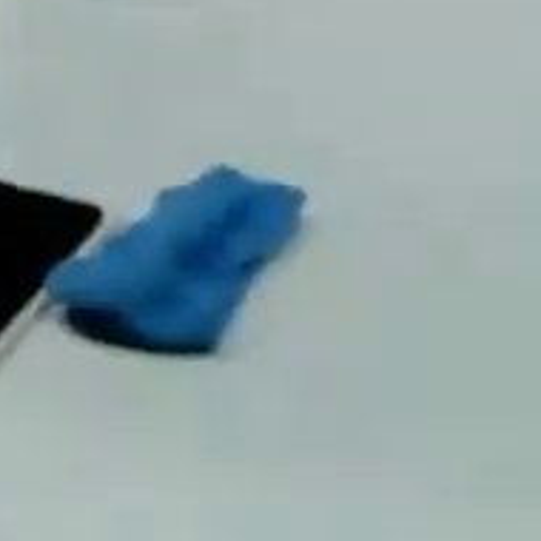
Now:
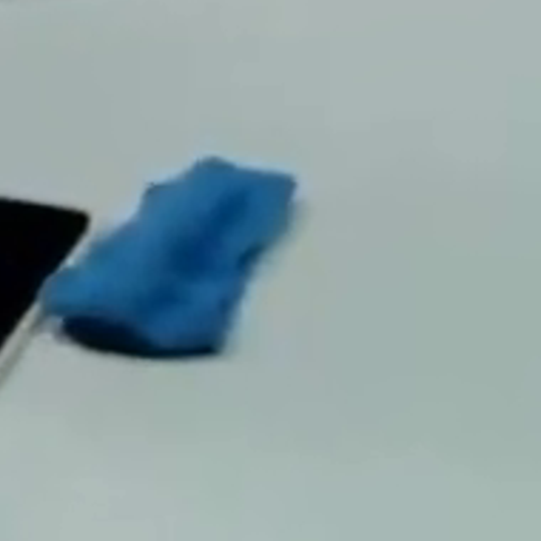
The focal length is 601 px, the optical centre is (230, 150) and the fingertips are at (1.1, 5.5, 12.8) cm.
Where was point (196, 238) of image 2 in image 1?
[202, 242]
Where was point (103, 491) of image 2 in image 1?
[90, 475]
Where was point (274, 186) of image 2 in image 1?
[283, 198]
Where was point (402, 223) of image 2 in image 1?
[405, 243]
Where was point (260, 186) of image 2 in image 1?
[268, 197]
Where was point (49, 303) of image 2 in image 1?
[55, 291]
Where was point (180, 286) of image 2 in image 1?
[184, 286]
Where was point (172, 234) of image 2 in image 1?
[179, 237]
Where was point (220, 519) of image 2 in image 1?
[198, 513]
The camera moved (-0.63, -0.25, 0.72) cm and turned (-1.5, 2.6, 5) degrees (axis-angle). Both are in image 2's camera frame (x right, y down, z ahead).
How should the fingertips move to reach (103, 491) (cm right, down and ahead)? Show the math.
Same point in image 1: (90, 475)
Lens distortion: significant, but it mostly cancels in the depth
With the camera's turn undone = (90, 475) rotated by (1.5, -2.6, -5) degrees = (91, 470)
Parallax in y = 470 - 491 = -21 px
Pixels from centre = 470 - 150 = 320 px
Depth = (focal length * move down - pixels from centre * move ahead) / parallax = (601 * (-0.25) - 320 * 0.72) / (-21) = (-150.25 - 230.4) / (-21) = -380.65 / (-21) = 18.1 cm
Right of the camera: about -4.4 cm
Down from the camera: about 11.8 cm
Offset = (right, down, depth) - fingertips = (-4.4, 11.8, 18.1) - (1.1, 5.5, 12.8) = (-5.5, 6.3, 5.3) cm
Is that point where the fingertips would close? no
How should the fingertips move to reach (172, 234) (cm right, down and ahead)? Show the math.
Same point in image 1: (179, 237)
Lens distortion: small
With the camera's turn undone = (179, 237) rotated by (1.5, -2.6, -5) degrees = (159, 227)
Parallax in x = 159 - 172 = -13 px
Pixels from centre = 159 - 230 = -71 px
Depth = (focal length * move right - pixels from centre * move ahead) / parallax = (601 * (-0.63) - (-71) * 0.72) / (-13) = (-378.63 - (-51.12)) / (-13) = -327.51 / (-13) = 25.2 cm
Right of the camera = (x - centre x) * depth / focal length = (172 - 230) * 25.2 / 601 = -2.4 cm
Down from the camera = (y - centre y) * depth / focal length = (234 - 150) * 25.2 / 601 = 3.5 cm
Offset = (right, down, depth) - fingertips = (-2.4, 3.5, 25.2) - (1.1, 5.5, 12.8) = (-3.5, -2.0, 12.4) cm
Is that point where the fingertips would close? no
